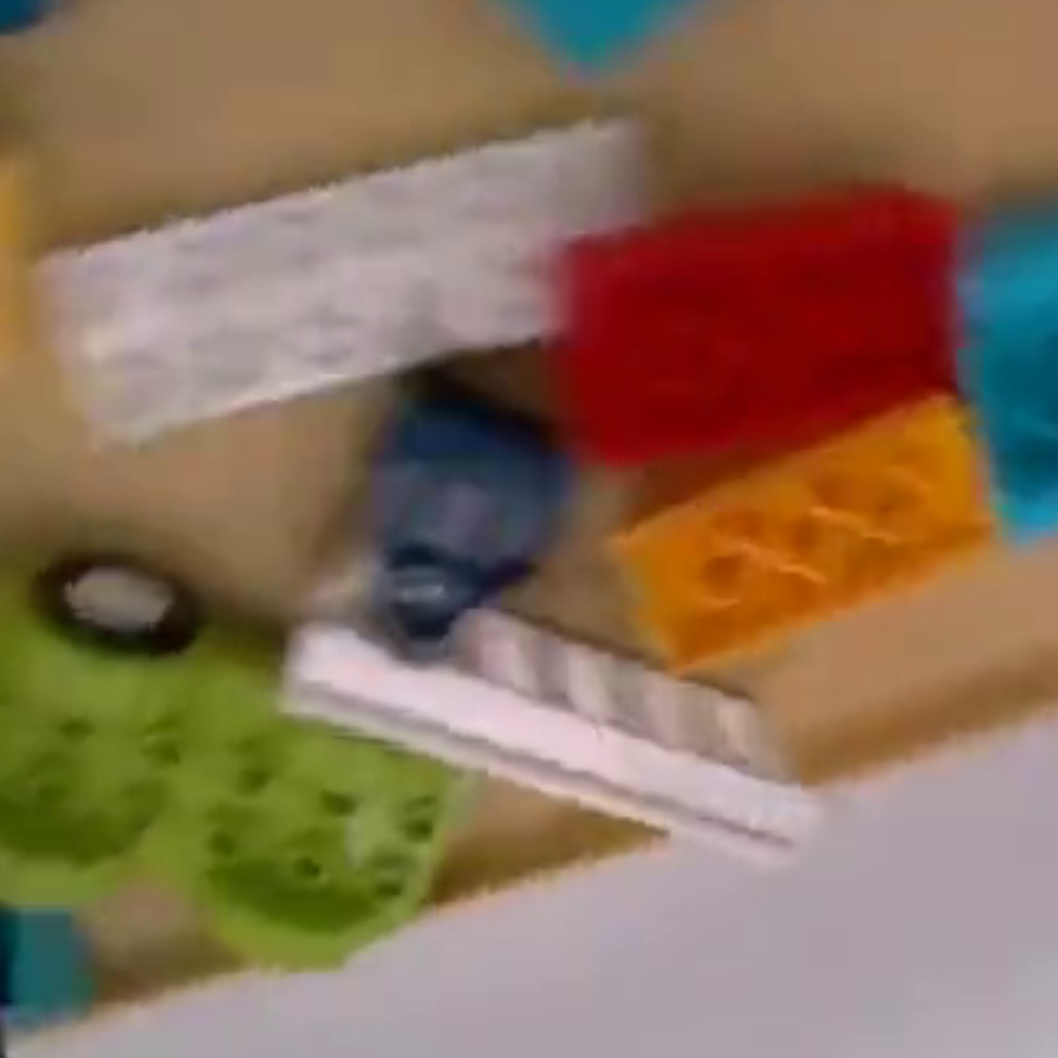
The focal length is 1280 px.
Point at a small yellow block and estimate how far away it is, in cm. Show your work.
Position in the image: (848, 522)
Edge pixels: (640, 609), (982, 465)
Size in the image = sqrt((982 - 640)^2 + (609 - 465)^2) = 371 px
True size ≈ 6.6 cm
Distance from the camera = focal length * true size / size in the image = 1280 * 6.6 / 371 = 22.8 cm
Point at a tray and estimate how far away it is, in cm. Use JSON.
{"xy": [278, 27], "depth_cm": 20.3}
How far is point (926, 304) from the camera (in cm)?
21.0
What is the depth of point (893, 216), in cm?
20.1
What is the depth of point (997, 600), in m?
0.266
